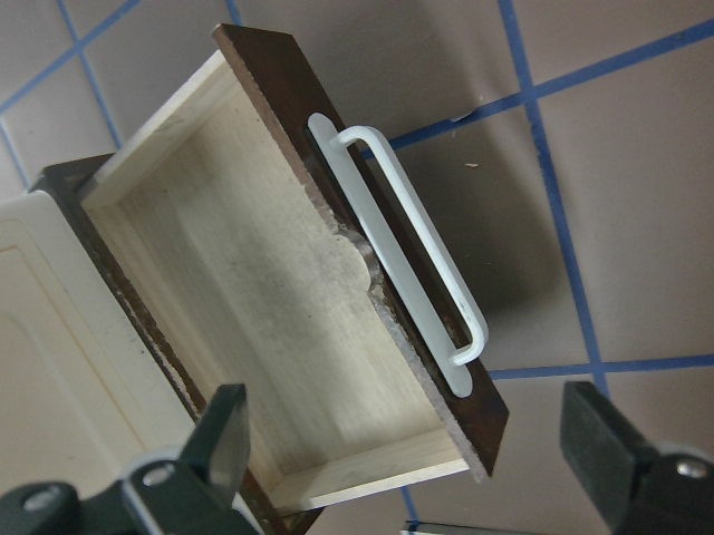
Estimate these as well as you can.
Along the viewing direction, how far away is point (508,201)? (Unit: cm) Depth: 43.2cm.
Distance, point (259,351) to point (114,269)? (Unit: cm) Roughly 13.7cm.
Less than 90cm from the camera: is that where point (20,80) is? Yes
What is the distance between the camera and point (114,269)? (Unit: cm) Depth: 38.2cm.
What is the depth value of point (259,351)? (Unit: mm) Around 455mm.
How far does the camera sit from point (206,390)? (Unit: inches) 16.8in from the camera.
